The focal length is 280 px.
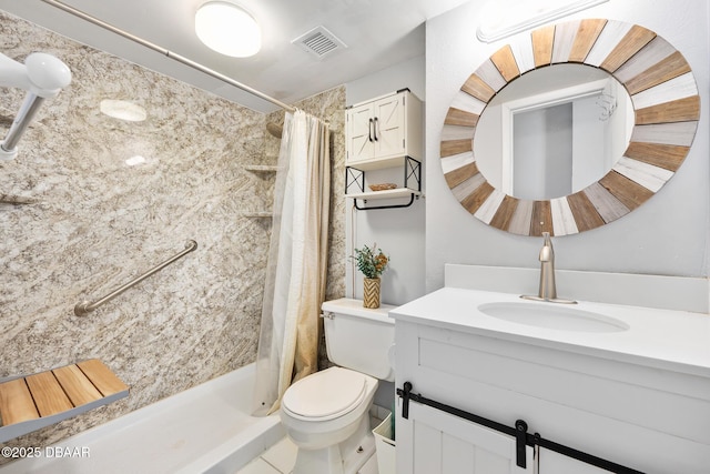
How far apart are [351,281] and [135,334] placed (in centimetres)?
132

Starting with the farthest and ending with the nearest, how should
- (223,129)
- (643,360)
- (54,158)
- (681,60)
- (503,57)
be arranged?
(223,129), (54,158), (503,57), (681,60), (643,360)

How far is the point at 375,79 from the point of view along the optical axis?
5.91 feet

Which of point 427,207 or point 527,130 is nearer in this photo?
point 527,130

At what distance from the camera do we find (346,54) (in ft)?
5.32

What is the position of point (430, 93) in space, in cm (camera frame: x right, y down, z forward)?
(36, -68, 135)

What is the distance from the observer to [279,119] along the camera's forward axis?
7.64 feet

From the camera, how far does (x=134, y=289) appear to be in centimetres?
169

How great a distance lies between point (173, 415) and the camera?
1.71m

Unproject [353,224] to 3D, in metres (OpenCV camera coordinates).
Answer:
(-0.01, -0.08, 1.90)

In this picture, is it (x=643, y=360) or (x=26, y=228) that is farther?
(x=26, y=228)

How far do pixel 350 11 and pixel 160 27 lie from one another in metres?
0.97

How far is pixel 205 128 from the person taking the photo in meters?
2.02

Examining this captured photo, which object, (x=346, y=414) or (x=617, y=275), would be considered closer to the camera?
(x=617, y=275)

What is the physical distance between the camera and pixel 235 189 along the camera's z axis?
2.20m

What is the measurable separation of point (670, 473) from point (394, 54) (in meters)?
1.89

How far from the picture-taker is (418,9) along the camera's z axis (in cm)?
129

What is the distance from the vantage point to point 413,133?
1.53 metres

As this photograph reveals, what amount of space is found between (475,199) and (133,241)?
1911 millimetres

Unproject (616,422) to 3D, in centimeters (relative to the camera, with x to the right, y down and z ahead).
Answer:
(54, 38, 59)

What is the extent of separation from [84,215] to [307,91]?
1552mm

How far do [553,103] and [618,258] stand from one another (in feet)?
2.02

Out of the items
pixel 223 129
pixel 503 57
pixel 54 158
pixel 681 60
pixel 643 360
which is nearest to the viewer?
pixel 643 360
